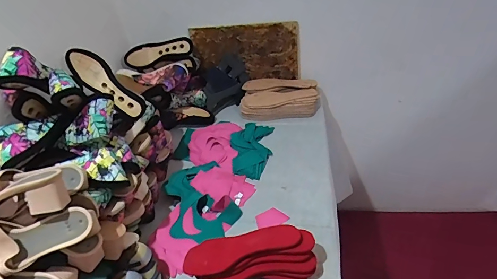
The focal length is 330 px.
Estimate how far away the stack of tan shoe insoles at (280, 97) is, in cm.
115.7
